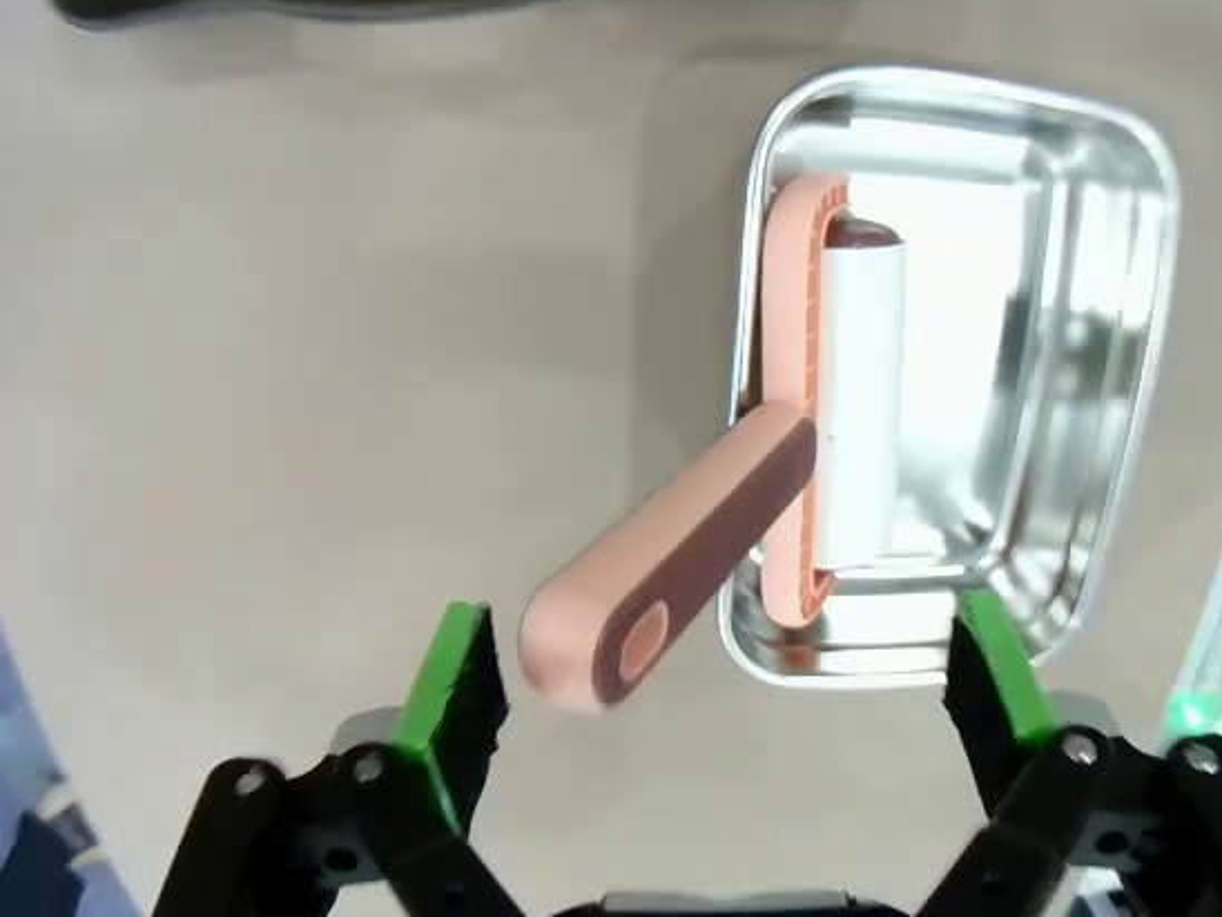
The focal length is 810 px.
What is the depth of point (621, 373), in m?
0.268
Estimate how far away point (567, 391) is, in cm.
26.8
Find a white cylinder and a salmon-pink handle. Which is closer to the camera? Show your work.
White cylinder: pixel (864, 259), depth: about 21.1 cm
Salmon-pink handle: pixel (616, 605), depth: about 13.4 cm
Depths: 13.4 < 21.1
Closer: salmon-pink handle
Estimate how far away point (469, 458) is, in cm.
27.3
